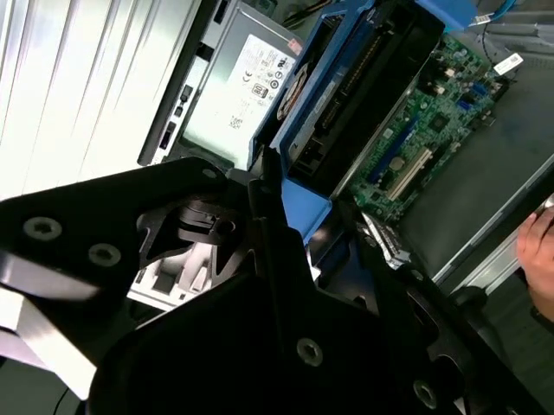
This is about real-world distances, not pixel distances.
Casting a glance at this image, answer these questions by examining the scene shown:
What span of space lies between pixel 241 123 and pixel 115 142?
0.251 meters

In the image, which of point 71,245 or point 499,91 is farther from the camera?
point 499,91

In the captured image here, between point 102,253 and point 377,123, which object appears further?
point 377,123

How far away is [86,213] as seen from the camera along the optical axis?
74 mm

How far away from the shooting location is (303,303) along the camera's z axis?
0.075 meters

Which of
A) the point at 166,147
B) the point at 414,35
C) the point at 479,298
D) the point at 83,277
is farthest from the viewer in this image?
the point at 479,298

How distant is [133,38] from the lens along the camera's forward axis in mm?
403

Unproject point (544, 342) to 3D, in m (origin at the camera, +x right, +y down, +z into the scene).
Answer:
(1.545, 0.791, 1.952)

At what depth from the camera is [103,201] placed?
78 mm

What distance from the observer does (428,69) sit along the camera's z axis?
413 mm

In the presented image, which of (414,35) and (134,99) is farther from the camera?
(134,99)

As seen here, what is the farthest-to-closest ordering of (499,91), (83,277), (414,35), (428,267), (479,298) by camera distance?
1. (479,298)
2. (499,91)
3. (428,267)
4. (414,35)
5. (83,277)

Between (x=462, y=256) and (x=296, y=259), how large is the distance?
0.343 metres

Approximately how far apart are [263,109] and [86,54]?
26.5cm

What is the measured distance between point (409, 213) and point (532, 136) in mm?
179

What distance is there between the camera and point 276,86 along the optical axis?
28.5cm

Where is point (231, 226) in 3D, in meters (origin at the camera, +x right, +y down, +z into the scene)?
(-0.014, 0.006, 0.109)

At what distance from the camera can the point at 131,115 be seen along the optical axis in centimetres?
44.6

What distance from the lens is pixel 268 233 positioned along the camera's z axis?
90mm

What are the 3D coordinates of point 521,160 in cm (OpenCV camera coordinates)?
(26.5, -4.9, 36.6)

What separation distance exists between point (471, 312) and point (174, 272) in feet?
1.738

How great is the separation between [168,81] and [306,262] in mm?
231

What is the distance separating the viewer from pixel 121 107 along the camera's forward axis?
44.1 cm
